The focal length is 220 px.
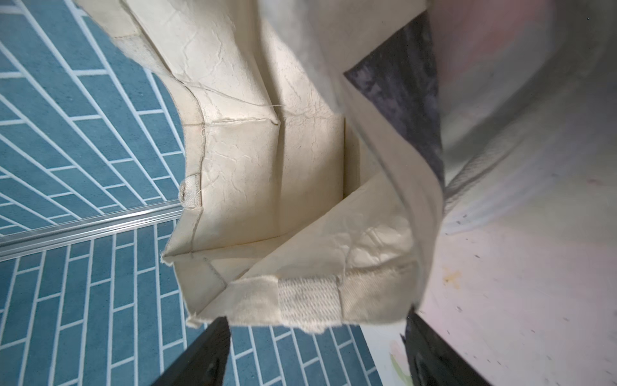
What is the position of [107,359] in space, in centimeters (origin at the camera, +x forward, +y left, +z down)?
(39.9, 38.1, 27.3)

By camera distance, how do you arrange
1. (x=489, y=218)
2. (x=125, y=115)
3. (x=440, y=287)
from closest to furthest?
(x=489, y=218) < (x=440, y=287) < (x=125, y=115)

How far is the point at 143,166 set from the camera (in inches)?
16.84

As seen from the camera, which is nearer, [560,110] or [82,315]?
[560,110]

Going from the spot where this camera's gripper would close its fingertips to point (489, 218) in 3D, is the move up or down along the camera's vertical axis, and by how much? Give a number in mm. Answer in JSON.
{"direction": "up", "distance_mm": 38}

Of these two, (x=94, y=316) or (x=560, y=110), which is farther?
(x=94, y=316)

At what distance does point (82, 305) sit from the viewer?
1.417 ft

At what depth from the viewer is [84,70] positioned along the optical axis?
10.84 inches

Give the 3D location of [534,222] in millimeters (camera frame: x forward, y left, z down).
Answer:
(142, -145, 13)

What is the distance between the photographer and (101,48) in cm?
26.4

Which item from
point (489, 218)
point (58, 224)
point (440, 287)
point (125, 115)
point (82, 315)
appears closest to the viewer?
point (489, 218)

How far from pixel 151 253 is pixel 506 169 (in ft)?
2.063

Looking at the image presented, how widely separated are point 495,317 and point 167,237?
0.608 meters

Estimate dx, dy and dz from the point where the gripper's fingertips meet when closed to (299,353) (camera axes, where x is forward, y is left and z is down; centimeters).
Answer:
(36.2, 2.7, 25.0)

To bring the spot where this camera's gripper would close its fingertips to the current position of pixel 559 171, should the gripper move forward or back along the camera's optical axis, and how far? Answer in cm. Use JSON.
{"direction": "forward", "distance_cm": 3.2}

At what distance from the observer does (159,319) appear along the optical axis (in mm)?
442

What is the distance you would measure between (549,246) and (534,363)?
88 millimetres

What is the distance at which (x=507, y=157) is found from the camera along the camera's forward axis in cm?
14.8

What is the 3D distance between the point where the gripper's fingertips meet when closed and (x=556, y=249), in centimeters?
15.9

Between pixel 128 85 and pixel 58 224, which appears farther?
pixel 58 224

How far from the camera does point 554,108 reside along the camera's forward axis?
12.3 cm

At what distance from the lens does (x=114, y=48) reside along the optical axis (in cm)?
26.9

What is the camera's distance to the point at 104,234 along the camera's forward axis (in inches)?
19.54

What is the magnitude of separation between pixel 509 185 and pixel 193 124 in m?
0.329

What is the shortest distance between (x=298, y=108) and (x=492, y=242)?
0.244 metres

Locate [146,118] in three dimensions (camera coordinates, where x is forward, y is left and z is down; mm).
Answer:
(352, 270, -126)

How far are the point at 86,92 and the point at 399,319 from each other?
443mm
